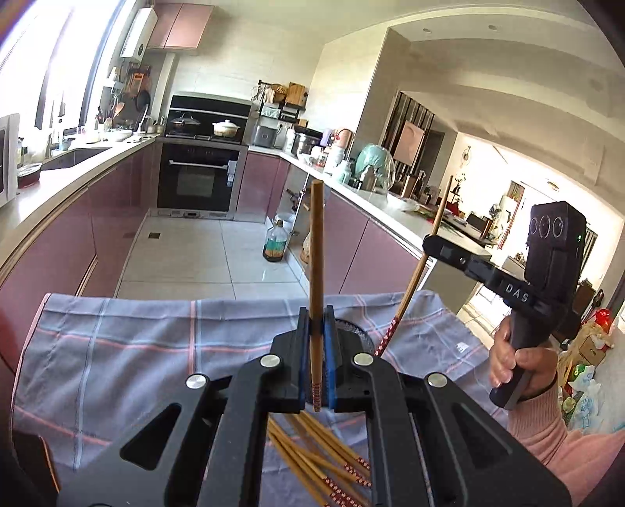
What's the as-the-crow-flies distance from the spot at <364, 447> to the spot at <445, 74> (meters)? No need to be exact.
approx. 3.13 meters
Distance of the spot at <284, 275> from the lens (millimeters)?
approx. 1832 millimeters
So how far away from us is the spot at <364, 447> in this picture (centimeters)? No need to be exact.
approx. 22 centimeters
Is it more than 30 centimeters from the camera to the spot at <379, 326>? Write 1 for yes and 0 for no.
1
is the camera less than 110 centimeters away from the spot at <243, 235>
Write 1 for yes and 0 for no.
0
